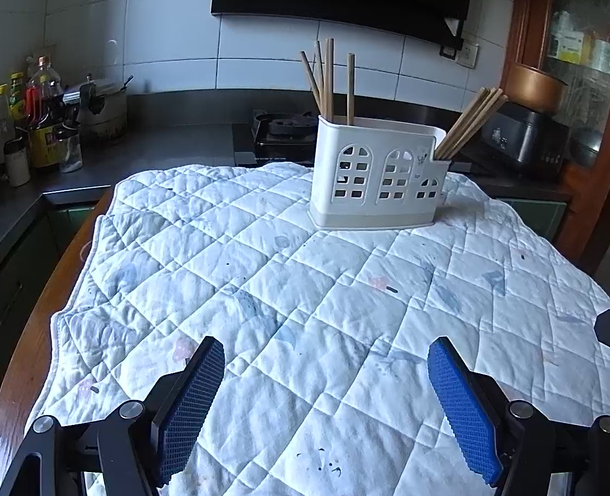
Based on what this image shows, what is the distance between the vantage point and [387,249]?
426 millimetres

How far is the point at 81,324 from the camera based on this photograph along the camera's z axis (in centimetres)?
24.8

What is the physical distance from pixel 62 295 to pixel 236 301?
0.207 meters

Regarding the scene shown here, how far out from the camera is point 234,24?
0.906m

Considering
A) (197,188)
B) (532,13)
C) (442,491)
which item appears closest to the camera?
(442,491)

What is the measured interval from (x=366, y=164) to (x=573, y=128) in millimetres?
1165

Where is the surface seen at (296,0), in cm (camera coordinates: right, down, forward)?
(-4.2, -78.4, 84.9)

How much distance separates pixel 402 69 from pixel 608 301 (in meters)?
1.076

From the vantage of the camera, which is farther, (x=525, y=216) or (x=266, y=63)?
(x=266, y=63)

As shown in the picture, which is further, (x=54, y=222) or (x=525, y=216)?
(x=525, y=216)

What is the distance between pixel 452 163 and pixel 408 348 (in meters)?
0.793

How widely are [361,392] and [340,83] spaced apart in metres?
1.112

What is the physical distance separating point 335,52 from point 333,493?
1.205 meters

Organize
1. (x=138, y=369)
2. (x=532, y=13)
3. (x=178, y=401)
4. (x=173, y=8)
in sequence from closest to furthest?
(x=178, y=401)
(x=138, y=369)
(x=173, y=8)
(x=532, y=13)

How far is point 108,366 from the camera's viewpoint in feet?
0.767

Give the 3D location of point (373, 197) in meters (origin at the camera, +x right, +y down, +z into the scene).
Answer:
(0.092, -0.068, 0.440)

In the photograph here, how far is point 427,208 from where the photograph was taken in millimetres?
479

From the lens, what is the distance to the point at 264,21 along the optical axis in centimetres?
92.2

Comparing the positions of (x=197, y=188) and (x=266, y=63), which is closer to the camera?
(x=197, y=188)

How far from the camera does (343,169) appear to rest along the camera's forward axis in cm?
41.1

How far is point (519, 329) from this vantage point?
305 millimetres

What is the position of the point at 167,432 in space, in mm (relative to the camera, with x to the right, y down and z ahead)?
(-33, 43, 65)

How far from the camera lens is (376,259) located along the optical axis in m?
0.400
